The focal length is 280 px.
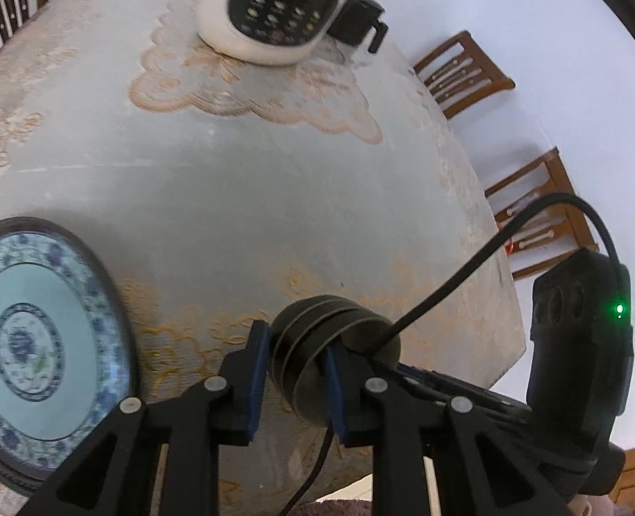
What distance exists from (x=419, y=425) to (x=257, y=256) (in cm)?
15.5

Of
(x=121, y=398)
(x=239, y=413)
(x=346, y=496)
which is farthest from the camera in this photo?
(x=346, y=496)

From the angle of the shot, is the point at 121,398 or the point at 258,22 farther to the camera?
the point at 258,22

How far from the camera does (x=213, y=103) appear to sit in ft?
0.72

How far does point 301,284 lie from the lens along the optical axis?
20.5cm

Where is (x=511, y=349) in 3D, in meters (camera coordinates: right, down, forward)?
(0.306, 0.140, 0.346)

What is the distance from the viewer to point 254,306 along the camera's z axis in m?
0.18

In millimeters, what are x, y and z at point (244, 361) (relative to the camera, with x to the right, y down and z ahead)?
(-24, 35, 89)

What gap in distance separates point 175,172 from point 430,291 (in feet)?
0.86

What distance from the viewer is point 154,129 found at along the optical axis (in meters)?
0.18

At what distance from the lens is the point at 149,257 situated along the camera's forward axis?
156 mm

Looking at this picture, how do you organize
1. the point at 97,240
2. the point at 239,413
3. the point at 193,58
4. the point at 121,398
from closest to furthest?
the point at 239,413, the point at 121,398, the point at 97,240, the point at 193,58

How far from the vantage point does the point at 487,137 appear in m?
0.98

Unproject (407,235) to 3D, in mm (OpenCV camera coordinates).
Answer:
(95, -24, 286)

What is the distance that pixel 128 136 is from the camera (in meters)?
0.17

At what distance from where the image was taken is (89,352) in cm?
10.4

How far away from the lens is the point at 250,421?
6.8 centimetres

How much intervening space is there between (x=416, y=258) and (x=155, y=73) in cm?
32.9

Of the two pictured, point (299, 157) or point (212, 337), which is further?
point (299, 157)

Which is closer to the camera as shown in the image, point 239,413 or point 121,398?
point 239,413

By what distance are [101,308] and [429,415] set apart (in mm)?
150

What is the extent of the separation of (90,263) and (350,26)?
539 mm

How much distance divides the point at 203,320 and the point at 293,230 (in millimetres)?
97
